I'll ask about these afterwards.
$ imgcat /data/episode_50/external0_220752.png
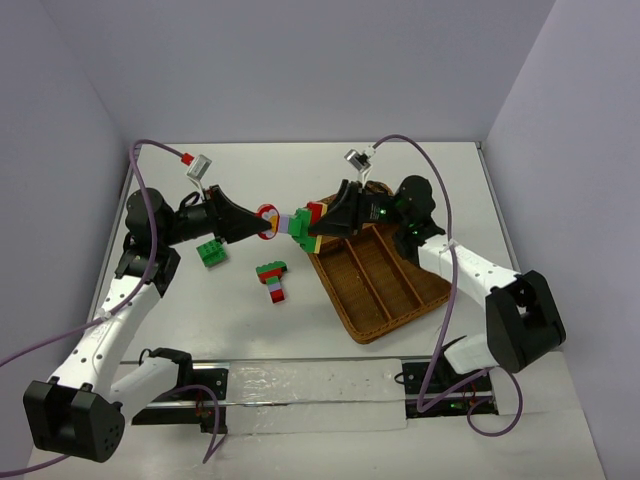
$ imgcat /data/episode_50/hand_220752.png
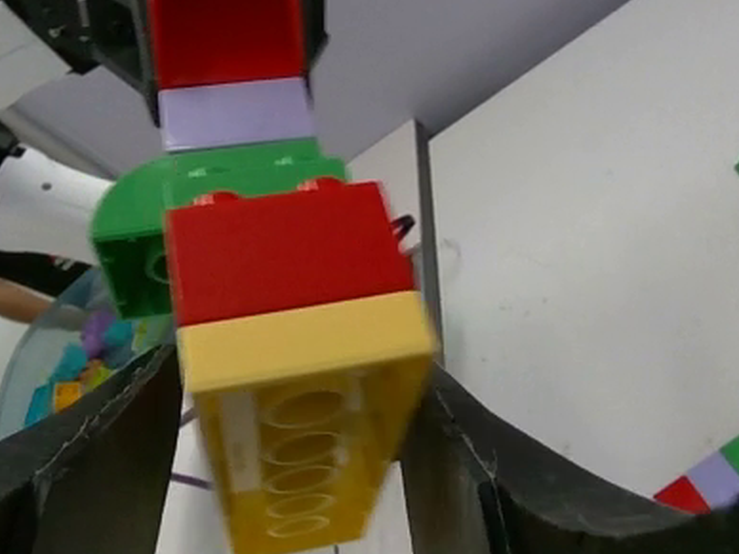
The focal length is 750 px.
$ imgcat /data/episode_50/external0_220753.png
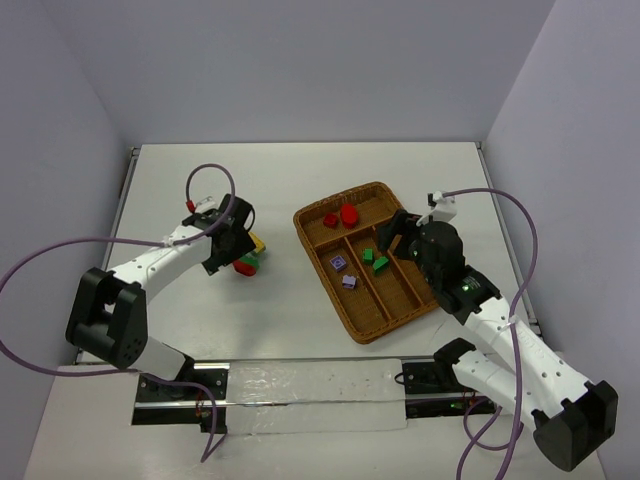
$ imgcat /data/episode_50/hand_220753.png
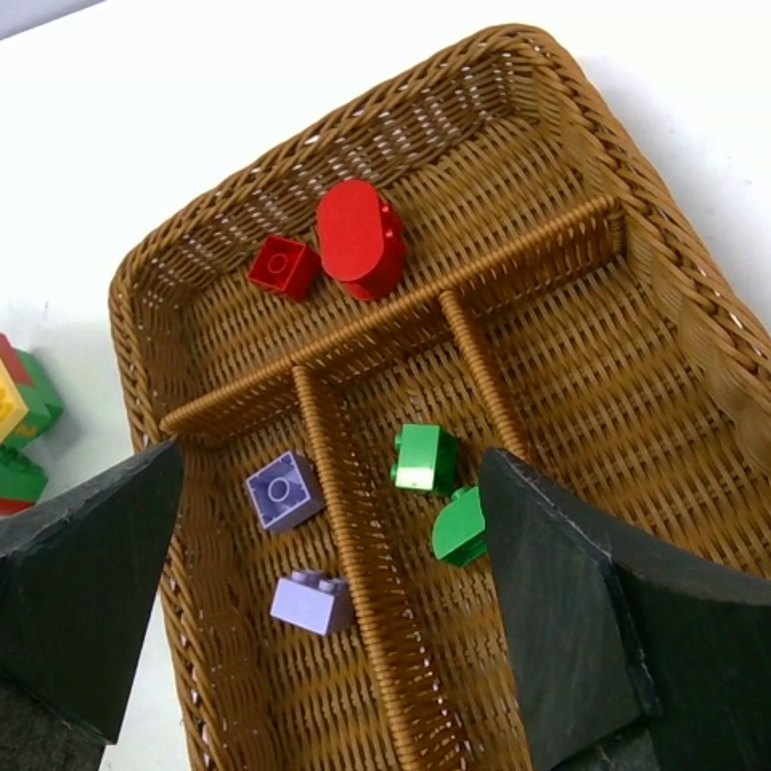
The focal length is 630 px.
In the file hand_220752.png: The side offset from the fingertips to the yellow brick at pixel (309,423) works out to 5 mm right.
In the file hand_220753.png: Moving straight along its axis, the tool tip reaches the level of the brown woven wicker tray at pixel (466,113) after 268 mm.
